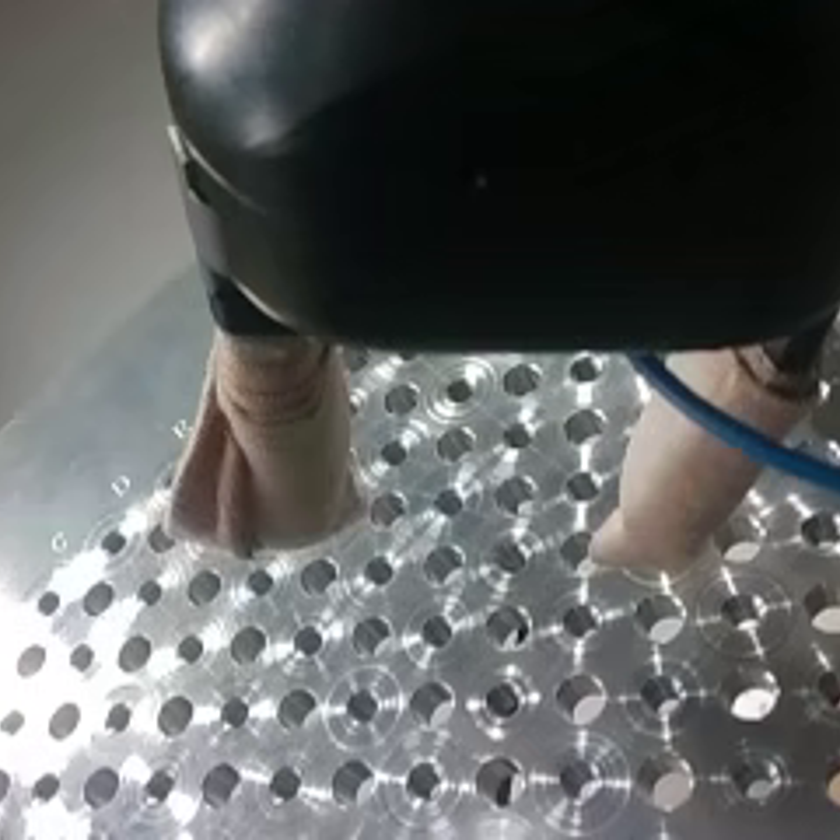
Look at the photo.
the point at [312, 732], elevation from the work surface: 0 mm
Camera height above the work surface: 176 mm
